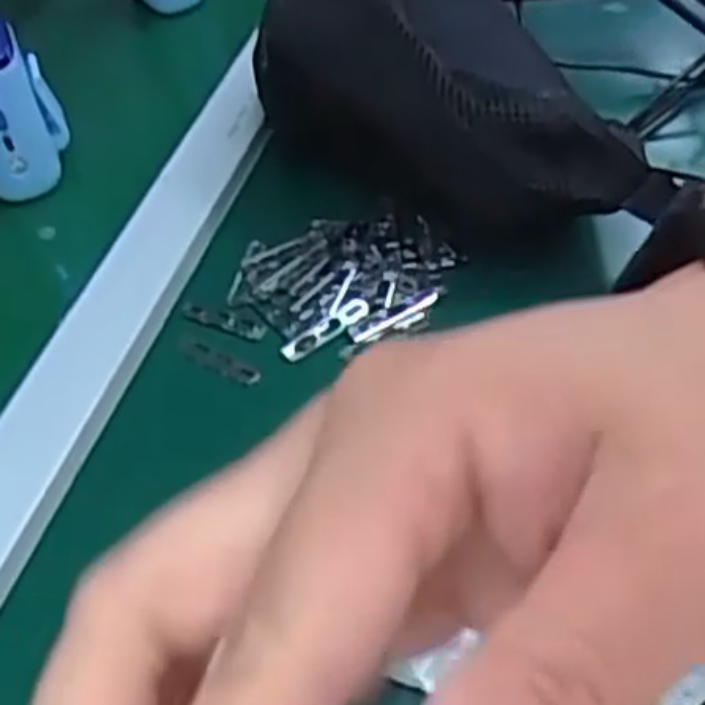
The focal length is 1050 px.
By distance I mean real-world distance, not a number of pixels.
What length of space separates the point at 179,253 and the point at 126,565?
0.372 metres

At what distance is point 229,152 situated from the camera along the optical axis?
0.560 m

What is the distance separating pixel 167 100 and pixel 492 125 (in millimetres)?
546

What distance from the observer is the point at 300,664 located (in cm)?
13.2

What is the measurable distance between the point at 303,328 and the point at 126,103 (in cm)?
55.4

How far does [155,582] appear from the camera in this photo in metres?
0.158

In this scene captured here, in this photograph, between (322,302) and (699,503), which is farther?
(322,302)

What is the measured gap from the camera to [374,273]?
0.482m

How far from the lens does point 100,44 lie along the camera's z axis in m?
0.913

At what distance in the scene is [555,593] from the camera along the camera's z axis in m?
0.133

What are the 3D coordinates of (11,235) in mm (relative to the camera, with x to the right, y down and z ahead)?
(-184, -63, 576)

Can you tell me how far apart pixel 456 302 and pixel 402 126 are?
83 millimetres

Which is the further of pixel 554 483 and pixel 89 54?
pixel 89 54

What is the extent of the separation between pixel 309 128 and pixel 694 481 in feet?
1.367

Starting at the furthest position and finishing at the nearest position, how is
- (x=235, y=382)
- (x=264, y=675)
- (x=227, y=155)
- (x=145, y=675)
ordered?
1. (x=227, y=155)
2. (x=235, y=382)
3. (x=145, y=675)
4. (x=264, y=675)

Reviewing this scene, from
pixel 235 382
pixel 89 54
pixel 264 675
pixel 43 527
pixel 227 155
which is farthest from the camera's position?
pixel 89 54

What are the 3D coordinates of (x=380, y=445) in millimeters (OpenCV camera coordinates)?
(4, 12, 142)

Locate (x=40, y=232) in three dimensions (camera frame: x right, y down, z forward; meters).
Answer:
(-0.170, -0.066, 0.581)

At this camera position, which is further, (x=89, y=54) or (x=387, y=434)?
(x=89, y=54)

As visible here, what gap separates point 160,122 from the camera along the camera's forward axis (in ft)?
3.057

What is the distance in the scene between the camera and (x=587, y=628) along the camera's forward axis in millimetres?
126

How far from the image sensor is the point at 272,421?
1.454ft

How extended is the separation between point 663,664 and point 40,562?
1.018 feet
